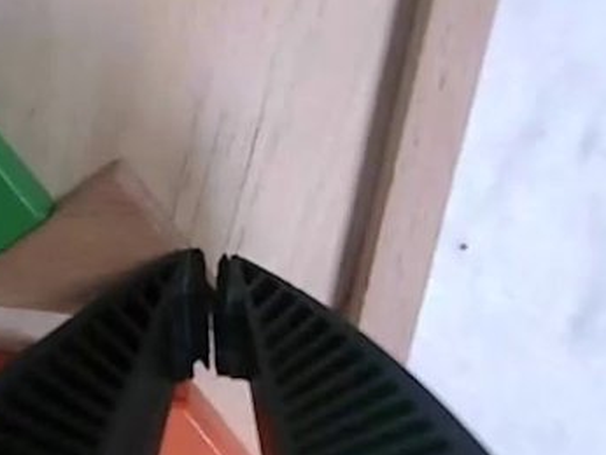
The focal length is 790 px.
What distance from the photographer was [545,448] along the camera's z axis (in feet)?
0.485

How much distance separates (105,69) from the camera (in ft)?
0.378

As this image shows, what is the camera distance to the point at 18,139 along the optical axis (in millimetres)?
117

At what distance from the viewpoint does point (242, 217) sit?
0.126 m

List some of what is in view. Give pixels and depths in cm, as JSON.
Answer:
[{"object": "plain wood triangle", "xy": [77, 244], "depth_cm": 11.9}, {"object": "square wooden tray", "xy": [458, 77], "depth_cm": 11.7}]

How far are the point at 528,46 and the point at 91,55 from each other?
6.7 centimetres

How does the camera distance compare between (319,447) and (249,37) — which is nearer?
(319,447)

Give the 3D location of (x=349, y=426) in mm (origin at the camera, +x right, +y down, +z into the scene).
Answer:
(5, 22, 91)

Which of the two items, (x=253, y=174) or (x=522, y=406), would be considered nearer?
(x=253, y=174)

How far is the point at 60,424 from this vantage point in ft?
0.294

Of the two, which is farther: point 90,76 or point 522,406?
point 522,406

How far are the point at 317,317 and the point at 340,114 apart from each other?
0.033m

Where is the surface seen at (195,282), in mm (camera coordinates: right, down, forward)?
(-16, 8, 119)

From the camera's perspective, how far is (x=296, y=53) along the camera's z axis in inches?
4.65

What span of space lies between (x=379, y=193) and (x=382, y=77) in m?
0.018

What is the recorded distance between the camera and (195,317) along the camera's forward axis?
117 millimetres

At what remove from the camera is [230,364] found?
0.376 ft

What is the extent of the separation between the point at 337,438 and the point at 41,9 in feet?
0.237
